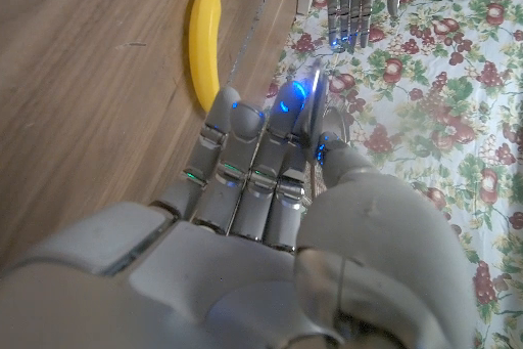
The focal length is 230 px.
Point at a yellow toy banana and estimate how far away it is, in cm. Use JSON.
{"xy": [203, 48], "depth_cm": 28.1}
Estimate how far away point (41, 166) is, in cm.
16.4
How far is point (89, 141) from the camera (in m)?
0.194
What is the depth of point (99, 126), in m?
0.200
